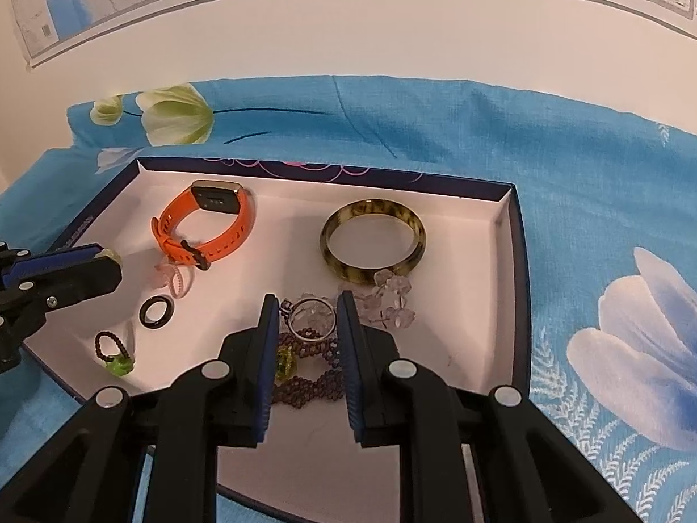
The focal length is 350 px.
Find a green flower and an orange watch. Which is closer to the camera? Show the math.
Green flower: pixel (176, 114), depth ≈ 37.4 cm
Orange watch: pixel (217, 196), depth ≈ 23.6 cm
Compare the depths: 23.6 < 37.4
Closer: orange watch
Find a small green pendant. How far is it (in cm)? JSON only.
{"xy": [122, 365], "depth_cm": 15.6}
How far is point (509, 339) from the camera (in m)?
0.132
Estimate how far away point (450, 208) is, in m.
0.199
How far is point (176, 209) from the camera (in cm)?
24.1
